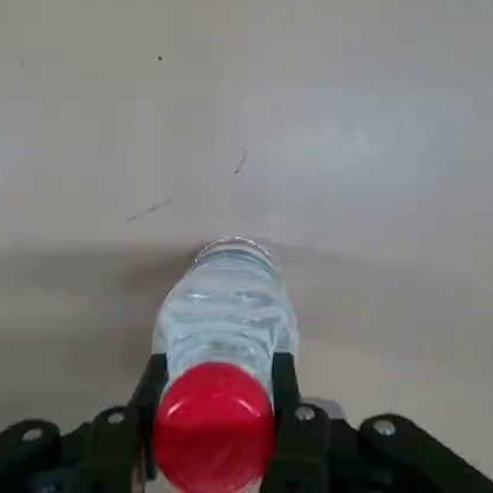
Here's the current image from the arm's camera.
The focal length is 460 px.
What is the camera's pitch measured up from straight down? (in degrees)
~7°
